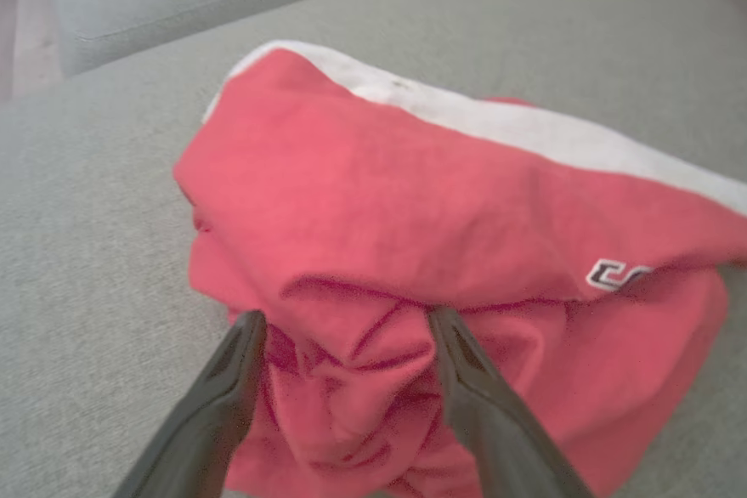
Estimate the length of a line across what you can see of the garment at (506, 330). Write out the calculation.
Physical size ≈ 16.9 cm
Opposite edges: (191, 246), (693, 380)
Size in pixels = √((693 − 191)² + (380 − 246)²) = 520 px
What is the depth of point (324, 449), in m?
0.105
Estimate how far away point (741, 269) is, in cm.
16.8
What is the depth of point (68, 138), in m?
0.256
